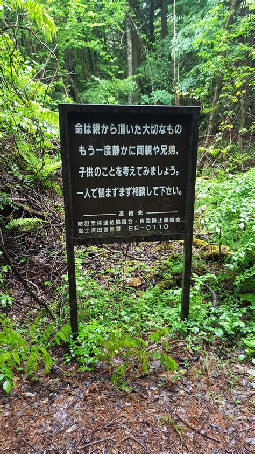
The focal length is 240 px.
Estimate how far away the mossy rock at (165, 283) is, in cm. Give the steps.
Endpoints: (155, 286), (176, 280)
Actual span ≈ 38.9 cm
Span in pixels = sqrt((176 - 155)^2 + (286 - 280)^2) = 22 px
Distance = focal length * actual span / span in pixels = 240 * 38.9 / 22 = 424.4 cm
